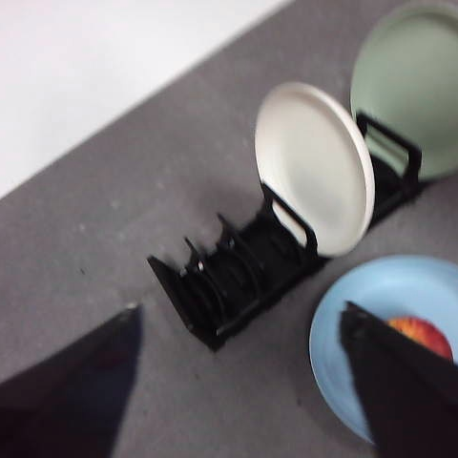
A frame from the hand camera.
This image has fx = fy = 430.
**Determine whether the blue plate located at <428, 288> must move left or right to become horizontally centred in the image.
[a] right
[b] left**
b

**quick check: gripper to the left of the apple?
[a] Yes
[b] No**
a

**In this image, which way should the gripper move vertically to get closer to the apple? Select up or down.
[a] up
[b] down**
b

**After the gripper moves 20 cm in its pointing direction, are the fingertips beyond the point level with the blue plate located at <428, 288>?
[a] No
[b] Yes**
a

